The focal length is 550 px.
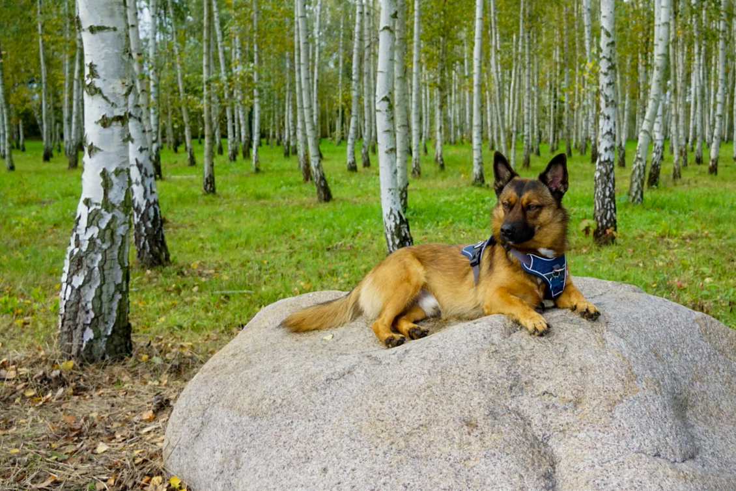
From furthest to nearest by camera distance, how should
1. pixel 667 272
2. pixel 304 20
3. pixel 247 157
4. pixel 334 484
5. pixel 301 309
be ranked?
pixel 247 157 > pixel 304 20 > pixel 667 272 > pixel 301 309 > pixel 334 484

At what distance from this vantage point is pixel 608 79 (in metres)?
9.64

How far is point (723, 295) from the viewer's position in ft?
22.1

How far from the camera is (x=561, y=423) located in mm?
3033

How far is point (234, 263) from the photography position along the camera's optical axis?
9.31 meters

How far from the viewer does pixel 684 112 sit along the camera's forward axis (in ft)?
78.5

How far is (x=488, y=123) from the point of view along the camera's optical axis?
26.5m

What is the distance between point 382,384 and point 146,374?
10.2 feet

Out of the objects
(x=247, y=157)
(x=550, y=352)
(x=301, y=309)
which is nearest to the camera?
(x=550, y=352)

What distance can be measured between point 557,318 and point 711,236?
7775 millimetres

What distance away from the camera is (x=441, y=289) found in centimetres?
457

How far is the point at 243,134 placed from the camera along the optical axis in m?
30.3

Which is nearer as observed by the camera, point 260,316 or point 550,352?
point 550,352

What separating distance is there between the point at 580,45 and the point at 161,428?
1322 inches

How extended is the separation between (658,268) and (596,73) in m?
6.68

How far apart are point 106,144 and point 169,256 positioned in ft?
13.9

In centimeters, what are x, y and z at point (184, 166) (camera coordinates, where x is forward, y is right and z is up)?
(2667, -896, 384)

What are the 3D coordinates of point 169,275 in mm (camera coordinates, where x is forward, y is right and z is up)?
(8625, -3124, -472)

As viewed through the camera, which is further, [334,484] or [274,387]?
[274,387]

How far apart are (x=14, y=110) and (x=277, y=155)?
19.6 metres

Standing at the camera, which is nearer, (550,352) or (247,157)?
(550,352)

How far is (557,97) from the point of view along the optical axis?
108 feet

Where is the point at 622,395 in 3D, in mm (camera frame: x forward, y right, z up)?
(3119, 1453, -857)
